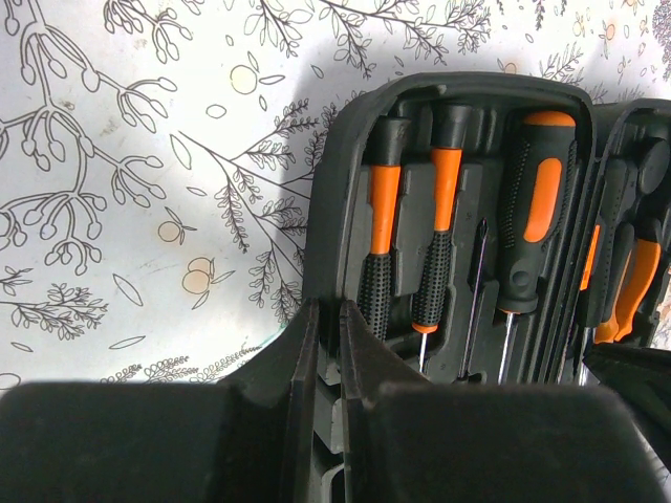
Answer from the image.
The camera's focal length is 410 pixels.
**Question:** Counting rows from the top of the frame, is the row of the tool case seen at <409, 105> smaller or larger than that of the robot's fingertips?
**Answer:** smaller

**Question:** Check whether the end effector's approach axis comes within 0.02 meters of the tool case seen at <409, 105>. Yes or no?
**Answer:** no

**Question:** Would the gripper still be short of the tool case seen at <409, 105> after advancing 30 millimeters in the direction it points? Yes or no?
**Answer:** yes

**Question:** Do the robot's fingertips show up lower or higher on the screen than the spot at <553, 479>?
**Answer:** higher

